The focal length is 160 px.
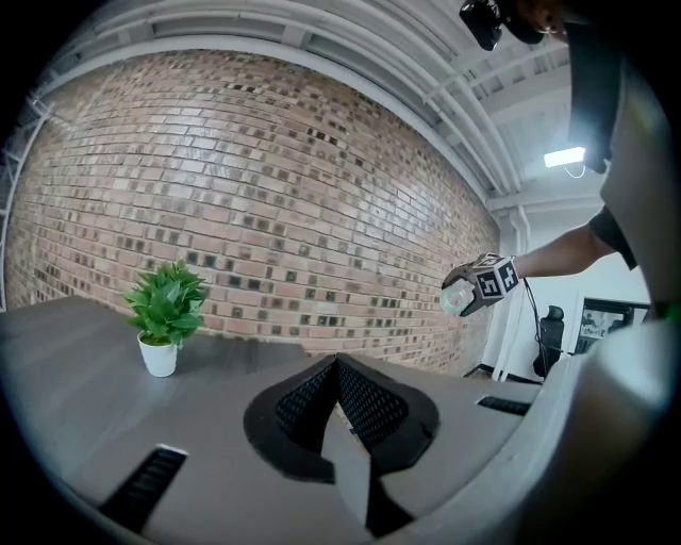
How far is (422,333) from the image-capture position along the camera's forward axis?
1.07m

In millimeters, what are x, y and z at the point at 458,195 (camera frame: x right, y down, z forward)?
(1145, -734, 1268)

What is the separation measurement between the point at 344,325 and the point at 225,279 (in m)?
0.57

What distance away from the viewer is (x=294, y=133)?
621mm

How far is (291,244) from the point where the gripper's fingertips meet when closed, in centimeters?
60.6

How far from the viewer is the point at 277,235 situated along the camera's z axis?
627 mm

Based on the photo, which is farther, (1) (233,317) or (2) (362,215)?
(2) (362,215)

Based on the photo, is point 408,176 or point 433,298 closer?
point 408,176

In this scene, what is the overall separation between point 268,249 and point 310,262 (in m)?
0.18

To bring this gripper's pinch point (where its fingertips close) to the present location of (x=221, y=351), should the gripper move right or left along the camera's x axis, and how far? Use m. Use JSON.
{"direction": "left", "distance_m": 0.415}

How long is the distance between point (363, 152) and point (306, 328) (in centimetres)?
98.2

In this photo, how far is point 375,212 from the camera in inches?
32.73

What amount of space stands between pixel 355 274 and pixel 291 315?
0.36m

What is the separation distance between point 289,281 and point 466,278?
0.61 meters

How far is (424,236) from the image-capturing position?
1021 mm

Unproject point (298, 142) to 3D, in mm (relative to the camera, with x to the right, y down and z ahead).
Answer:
(-199, -616, 634)

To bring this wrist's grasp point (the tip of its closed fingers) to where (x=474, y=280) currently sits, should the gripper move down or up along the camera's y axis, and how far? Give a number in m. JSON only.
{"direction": "up", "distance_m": 0.032}

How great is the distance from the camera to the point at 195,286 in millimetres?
329

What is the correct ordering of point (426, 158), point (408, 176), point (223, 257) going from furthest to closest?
point (426, 158) → point (408, 176) → point (223, 257)

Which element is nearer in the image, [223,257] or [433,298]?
[223,257]

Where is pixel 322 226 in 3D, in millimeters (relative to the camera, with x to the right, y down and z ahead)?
(-78, -202, 710)

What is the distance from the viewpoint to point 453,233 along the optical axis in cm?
121.3

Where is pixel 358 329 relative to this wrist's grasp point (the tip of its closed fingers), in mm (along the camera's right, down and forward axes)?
(87, 258, 705)

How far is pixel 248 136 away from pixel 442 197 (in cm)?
138.7

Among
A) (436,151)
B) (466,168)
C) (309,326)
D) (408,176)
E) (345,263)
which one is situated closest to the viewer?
(309,326)

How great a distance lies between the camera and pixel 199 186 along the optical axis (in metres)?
0.47

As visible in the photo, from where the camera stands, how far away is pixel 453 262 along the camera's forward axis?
1.22 m
